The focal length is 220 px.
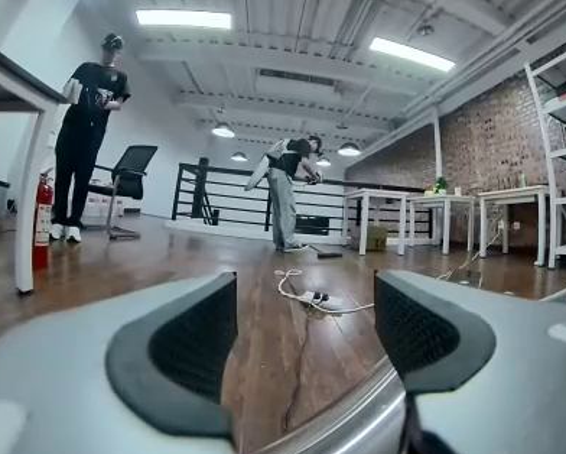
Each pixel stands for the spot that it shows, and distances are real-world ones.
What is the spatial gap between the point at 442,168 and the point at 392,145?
2.08 meters

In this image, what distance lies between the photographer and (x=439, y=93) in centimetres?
266.7

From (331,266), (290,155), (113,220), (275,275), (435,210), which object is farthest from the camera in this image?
(435,210)

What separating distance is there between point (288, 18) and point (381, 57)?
167.1 centimetres

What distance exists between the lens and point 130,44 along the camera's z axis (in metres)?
2.34

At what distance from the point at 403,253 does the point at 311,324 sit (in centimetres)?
204.0

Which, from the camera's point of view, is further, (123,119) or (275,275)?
(123,119)

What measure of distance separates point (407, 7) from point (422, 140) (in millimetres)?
2776

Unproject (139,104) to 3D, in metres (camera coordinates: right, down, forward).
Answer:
(-2.730, -2.069, 3.244)

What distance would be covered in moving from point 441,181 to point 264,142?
4949mm

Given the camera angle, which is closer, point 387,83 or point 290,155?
point 290,155

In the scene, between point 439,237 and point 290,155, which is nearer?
point 290,155

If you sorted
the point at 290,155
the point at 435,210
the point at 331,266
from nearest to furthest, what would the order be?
the point at 331,266
the point at 290,155
the point at 435,210

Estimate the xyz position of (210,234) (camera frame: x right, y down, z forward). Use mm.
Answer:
(-1007, 131, 3037)

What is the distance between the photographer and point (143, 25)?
2198 millimetres

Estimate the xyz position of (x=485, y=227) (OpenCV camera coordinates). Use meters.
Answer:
(2.332, 0.151, 1.976)

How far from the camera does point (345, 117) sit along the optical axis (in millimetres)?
4571

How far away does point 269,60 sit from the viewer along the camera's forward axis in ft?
9.19

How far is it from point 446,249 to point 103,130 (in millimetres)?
3792

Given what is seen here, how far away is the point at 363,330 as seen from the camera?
2.721ft

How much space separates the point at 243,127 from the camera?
595.3 cm

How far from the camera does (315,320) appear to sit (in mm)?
920

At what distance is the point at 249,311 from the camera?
96.0 cm
